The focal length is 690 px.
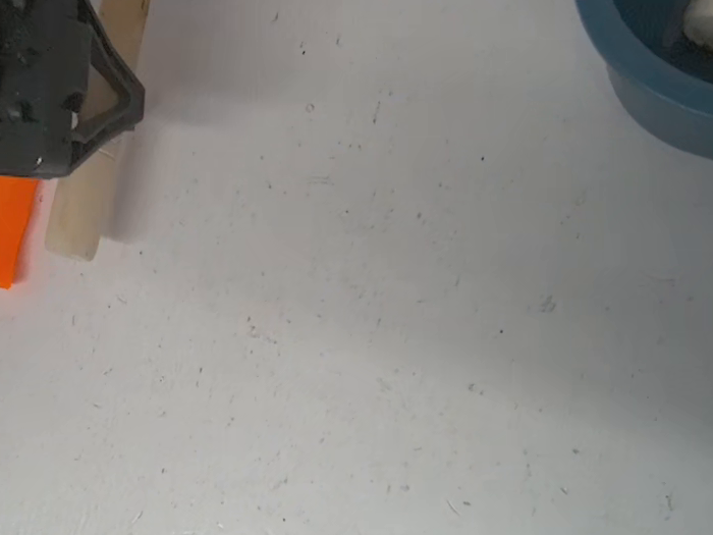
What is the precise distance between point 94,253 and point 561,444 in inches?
8.01

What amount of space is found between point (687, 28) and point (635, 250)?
70 millimetres

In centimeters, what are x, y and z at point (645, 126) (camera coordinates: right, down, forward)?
(9.1, -4.5, 27.7)

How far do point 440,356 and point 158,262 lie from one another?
0.13 m

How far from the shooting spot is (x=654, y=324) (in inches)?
10.77

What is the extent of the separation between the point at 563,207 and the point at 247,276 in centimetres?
12.1

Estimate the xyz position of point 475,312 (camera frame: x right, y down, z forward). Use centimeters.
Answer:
(3.9, 1.6, 28.4)

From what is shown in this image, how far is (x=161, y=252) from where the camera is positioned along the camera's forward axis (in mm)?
311

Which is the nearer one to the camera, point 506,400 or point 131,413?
point 506,400

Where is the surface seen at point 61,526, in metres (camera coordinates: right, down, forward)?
(-0.137, 0.116, 0.300)

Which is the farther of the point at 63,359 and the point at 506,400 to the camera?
the point at 63,359

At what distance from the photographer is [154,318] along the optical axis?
306 mm

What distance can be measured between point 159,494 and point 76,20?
7.52 inches

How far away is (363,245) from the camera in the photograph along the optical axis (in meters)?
0.29

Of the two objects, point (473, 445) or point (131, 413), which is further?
point (131, 413)

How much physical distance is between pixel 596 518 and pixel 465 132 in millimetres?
135

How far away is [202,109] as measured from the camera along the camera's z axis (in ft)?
1.04

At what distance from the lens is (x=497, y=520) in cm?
27.1

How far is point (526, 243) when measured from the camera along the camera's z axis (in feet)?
0.93

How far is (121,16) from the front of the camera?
0.31 m

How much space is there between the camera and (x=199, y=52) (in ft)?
1.06
